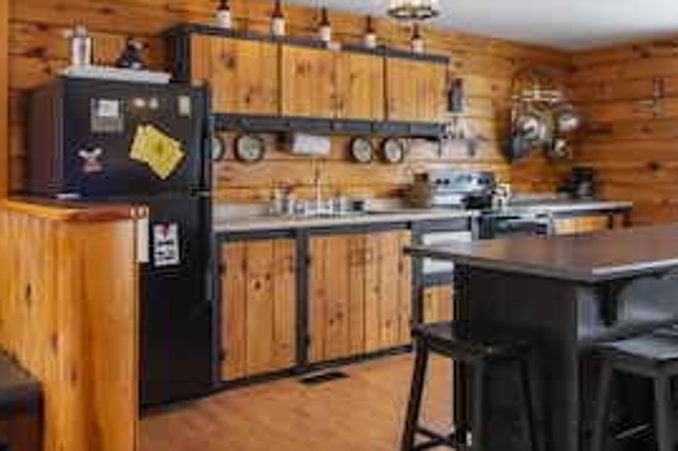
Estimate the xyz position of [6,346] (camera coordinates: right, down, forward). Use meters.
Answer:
(-1.31, 0.47, 3.17)

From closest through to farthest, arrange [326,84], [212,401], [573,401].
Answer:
[573,401]
[212,401]
[326,84]

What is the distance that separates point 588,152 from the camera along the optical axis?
256 inches

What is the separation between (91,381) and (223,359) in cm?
164

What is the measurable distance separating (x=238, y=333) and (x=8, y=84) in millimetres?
1718

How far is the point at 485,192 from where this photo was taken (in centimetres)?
548

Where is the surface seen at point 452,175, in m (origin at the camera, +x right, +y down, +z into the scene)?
(0.83, -0.38, 5.54)

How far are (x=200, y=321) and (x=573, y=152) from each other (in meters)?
3.98

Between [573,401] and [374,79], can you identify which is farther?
[374,79]

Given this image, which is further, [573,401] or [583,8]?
[583,8]

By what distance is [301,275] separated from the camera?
4382mm

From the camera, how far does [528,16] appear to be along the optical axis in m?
5.06

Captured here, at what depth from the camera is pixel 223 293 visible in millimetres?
4104

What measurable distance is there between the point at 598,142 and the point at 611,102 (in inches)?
14.2

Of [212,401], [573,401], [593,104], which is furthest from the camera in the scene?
[593,104]

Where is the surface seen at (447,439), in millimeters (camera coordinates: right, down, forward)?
(410, 785, 2939)

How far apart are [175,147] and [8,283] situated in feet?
3.26

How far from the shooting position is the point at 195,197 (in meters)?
3.83

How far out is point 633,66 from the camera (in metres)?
6.08

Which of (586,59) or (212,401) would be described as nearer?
(212,401)

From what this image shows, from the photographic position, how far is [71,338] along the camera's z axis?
98.2 inches

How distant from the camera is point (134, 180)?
11.9ft

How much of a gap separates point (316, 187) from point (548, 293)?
2454 millimetres
